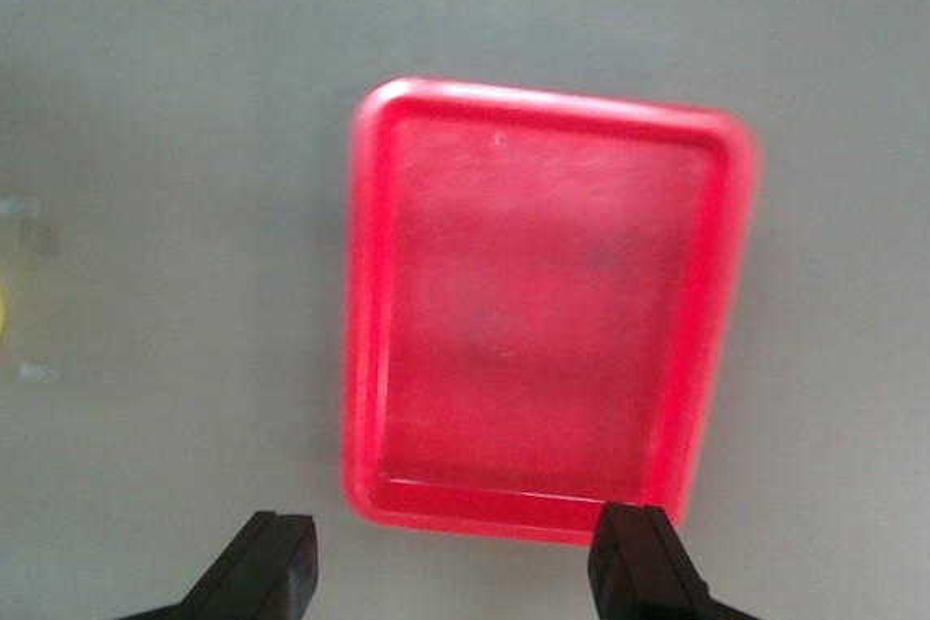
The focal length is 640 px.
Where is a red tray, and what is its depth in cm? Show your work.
Pixel: (548, 239)
Opposite edges: (514, 536), (560, 95)
Apparent span = √((560 - 514)² + (536 - 95)²) = 443 px
Actual span ≈ 32.9 cm
Distance from the camera = focal length × actual span / apparent span = 640 × 32.9 / 443 = 47.5 cm
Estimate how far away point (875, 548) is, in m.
0.525
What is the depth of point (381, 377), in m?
0.490
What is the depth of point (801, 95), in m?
0.426
